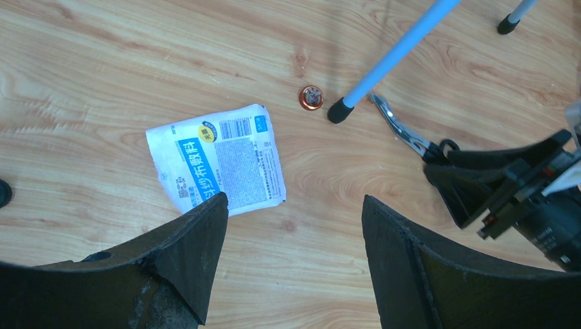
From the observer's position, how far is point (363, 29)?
33.9 centimetres

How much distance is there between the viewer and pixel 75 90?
0.248 meters

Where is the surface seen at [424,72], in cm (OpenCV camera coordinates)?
(15.9, -11.7, 36.4)

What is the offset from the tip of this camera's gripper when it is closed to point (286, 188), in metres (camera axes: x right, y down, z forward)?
(-0.009, 0.004, 0.152)

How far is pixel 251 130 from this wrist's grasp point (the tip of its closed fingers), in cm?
14.5

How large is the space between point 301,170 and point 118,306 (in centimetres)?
25.5

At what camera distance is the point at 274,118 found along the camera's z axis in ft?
0.988

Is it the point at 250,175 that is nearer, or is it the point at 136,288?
the point at 136,288

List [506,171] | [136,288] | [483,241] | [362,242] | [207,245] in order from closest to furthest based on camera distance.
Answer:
1. [136,288]
2. [207,245]
3. [506,171]
4. [362,242]
5. [483,241]

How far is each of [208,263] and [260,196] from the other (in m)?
0.161

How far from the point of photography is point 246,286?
11.20 inches

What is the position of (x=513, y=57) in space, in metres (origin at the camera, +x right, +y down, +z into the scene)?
(0.308, -0.156, 0.415)

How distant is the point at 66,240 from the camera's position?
0.790 feet

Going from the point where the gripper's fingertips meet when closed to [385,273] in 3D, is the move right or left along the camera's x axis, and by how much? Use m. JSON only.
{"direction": "right", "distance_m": 0.035}

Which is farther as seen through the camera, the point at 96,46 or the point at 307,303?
the point at 307,303

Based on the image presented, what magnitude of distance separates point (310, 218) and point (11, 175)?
10.10 inches

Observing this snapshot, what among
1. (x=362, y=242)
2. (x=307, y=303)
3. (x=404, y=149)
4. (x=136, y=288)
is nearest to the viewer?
(x=136, y=288)

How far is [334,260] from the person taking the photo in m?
0.314

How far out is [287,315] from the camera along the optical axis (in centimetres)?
29.5

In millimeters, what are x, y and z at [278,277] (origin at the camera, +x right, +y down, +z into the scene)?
(-17, 109, 295)

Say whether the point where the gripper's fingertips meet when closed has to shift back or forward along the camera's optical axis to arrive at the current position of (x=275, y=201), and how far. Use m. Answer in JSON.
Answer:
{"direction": "forward", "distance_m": 0.136}

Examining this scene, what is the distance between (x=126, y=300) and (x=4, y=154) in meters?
0.261

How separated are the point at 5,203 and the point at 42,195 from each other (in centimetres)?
2.3

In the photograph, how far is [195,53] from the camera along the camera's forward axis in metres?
0.280

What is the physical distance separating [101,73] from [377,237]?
0.266 metres

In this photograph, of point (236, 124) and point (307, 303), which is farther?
point (307, 303)

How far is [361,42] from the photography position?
338mm
